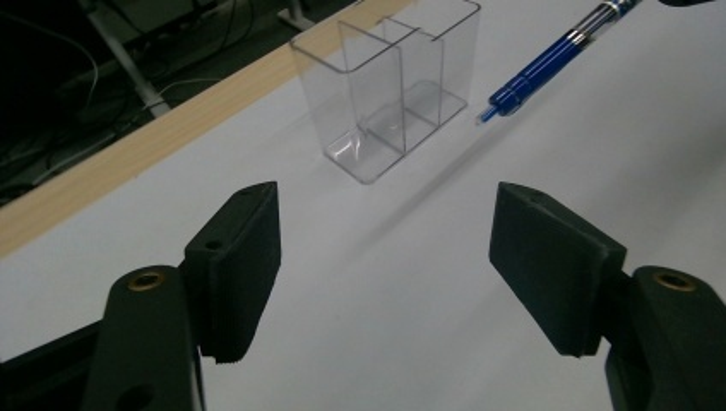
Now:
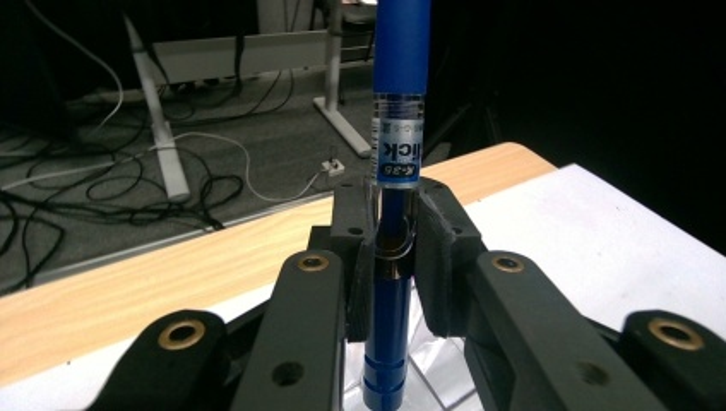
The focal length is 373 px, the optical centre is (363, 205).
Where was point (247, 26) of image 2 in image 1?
out of view
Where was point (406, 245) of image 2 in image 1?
moved
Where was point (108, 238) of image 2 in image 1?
hidden
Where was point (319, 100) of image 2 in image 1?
[282, 13]
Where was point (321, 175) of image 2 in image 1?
hidden
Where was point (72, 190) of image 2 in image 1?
hidden
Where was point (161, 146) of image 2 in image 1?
[151, 104]
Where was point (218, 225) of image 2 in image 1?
hidden
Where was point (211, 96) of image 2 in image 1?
[179, 46]
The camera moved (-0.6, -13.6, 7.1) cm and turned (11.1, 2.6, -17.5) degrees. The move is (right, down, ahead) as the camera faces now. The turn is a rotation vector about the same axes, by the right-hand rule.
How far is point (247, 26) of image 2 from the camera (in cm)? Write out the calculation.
In image 1: out of view, so can't triangulate
Estimated depth: about 181.8 cm
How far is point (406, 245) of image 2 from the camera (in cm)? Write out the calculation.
In image 1: it moved, so can't triangulate
Estimated depth: about 9.9 cm
